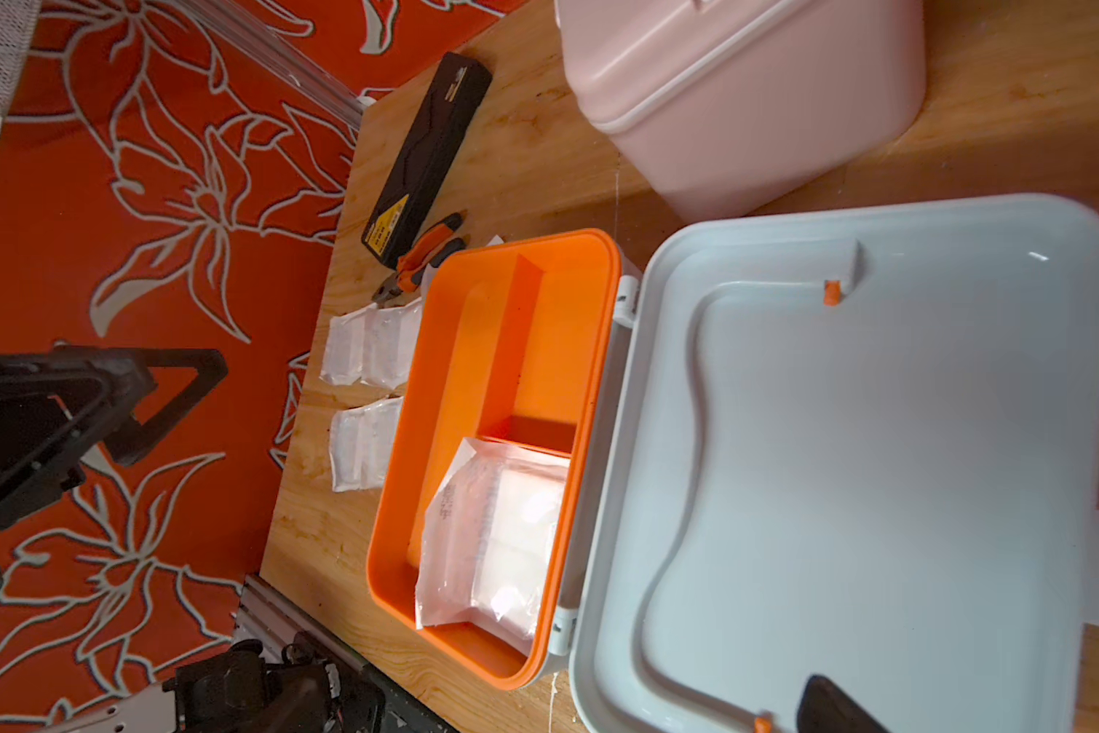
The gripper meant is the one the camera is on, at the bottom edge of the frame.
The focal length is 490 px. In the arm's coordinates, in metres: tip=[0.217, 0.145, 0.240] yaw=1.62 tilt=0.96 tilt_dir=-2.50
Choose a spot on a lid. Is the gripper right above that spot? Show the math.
Lid: at (862, 492)
Where the gripper would land: (779, 643)
Error right in the image ≈ 0.037 m
Error up in the image ≈ 0.054 m
Image right, in the arm's axes = (cos(yaw), sin(yaw)) = (cos(1.62), sin(1.62)) = (-0.049, 0.999)
Image up, in the arm's axes = (-sin(yaw), cos(yaw)) = (-0.999, -0.049)
Move = error right × image right + error up × image up = 0.037 × (-0.049, 0.999) + 0.054 × (-0.999, -0.049) = (-0.056, 0.034) m
New position = tip + move = (0.217, 0.145) + (-0.056, 0.034) = (0.161, 0.179) m
Length of the move = √((-0.056)² + 0.034²) = 0.066 m
Lined up (within 0.02 m)? 0.066 ≥ 0.02, so no
